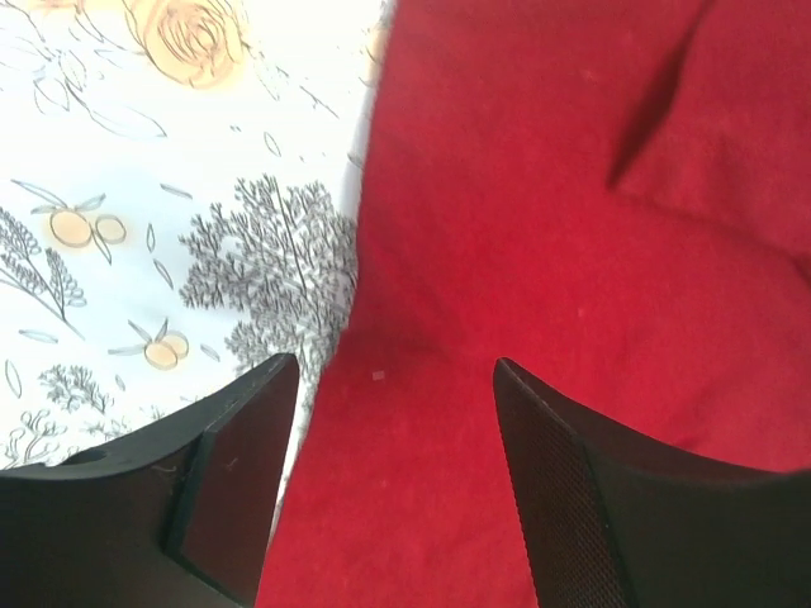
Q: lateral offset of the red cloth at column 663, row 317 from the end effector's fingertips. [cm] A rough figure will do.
right 10 cm
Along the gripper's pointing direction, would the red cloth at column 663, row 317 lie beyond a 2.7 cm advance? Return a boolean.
true
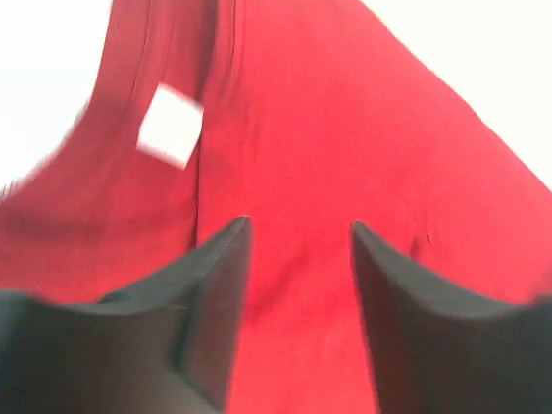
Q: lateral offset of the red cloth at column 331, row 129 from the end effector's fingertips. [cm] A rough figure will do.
right 2 cm
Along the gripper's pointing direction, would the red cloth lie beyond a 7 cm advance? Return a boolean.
true
